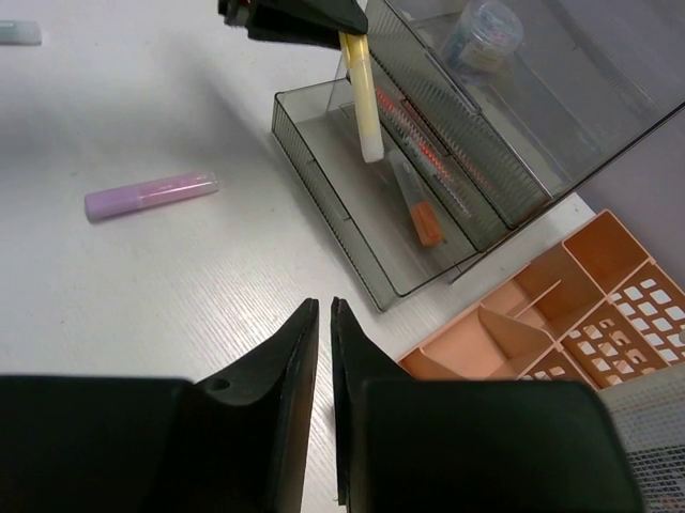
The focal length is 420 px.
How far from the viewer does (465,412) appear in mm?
34

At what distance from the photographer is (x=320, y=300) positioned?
15.69 inches

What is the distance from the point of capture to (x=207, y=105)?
46.1 centimetres

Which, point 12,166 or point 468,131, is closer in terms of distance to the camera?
point 468,131

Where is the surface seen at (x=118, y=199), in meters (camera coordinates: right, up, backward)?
(-0.202, 0.057, -0.375)

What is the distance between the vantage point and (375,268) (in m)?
0.381

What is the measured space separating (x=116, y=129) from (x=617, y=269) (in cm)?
53.6

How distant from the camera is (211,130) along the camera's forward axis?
0.449m

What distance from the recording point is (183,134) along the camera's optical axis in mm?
438

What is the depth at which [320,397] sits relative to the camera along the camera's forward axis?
36.3 cm

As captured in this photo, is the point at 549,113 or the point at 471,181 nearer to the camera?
the point at 471,181

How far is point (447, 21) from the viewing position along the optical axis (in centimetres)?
40.9

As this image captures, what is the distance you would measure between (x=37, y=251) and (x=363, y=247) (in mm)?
282

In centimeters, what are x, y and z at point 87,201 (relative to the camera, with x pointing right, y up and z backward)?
(-22.7, 5.5, -36.8)

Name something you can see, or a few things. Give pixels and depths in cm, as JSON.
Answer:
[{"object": "peach compartment tray", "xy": [514, 332], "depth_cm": 36.9}, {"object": "orange-tipped pen", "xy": [420, 214], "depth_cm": 44.0}]

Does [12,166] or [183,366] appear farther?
[12,166]

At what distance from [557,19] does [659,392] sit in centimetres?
36.9

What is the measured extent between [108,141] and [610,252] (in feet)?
1.726
